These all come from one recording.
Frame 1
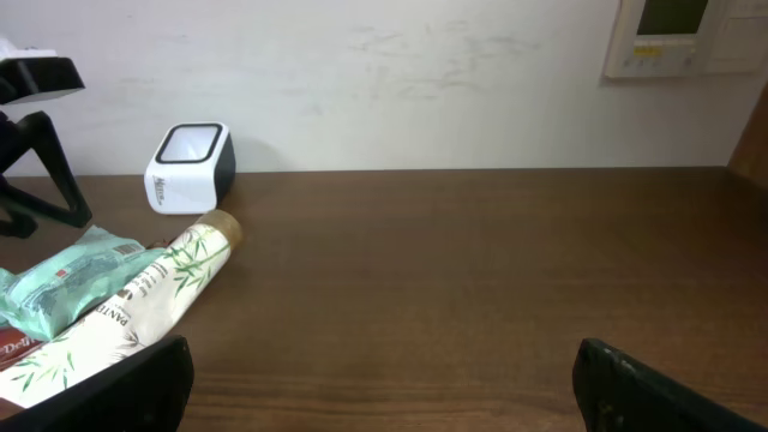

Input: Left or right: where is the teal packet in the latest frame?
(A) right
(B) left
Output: (B) left
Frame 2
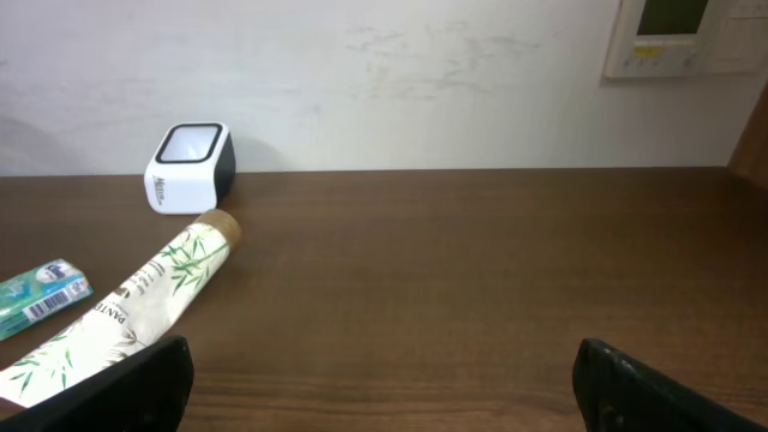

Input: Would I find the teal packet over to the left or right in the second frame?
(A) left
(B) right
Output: (A) left
